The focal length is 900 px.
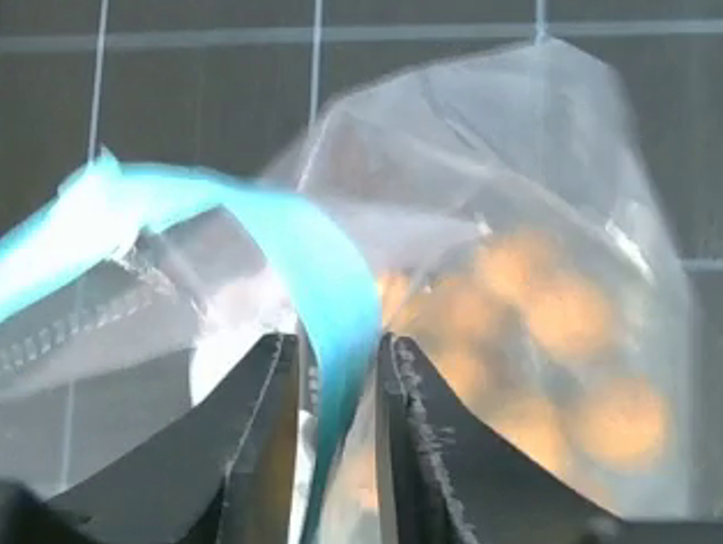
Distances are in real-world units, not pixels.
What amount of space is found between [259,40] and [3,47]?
0.132 m

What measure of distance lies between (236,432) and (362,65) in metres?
0.341

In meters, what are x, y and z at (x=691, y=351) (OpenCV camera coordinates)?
(0.140, 0.033, 0.384)

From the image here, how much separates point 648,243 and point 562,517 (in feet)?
1.092

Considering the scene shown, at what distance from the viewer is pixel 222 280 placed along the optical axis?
413mm

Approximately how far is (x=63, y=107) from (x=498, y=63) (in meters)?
0.211

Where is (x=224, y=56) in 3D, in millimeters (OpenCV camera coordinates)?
(-66, -104, 430)

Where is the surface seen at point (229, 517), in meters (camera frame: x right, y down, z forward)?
(-0.012, 0.022, 0.082)

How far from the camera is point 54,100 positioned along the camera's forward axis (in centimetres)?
43.9

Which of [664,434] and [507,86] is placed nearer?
[664,434]

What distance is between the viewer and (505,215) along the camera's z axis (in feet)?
1.304

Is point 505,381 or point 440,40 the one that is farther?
point 440,40

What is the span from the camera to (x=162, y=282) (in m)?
0.418

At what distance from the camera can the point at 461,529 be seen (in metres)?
0.071

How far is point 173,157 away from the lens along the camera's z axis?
42.6 cm

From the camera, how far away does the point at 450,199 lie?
1.319 feet

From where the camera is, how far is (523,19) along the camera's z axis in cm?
41.3

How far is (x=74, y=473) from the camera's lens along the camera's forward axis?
0.410 metres

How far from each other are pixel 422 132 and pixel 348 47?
0.056 meters

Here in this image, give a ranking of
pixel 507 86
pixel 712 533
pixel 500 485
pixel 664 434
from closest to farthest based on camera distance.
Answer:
1. pixel 712 533
2. pixel 500 485
3. pixel 664 434
4. pixel 507 86

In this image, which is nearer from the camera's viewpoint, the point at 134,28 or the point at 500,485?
the point at 500,485

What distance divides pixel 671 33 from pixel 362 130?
145mm

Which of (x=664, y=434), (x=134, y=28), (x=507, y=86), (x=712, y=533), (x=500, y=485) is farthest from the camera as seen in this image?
(x=134, y=28)
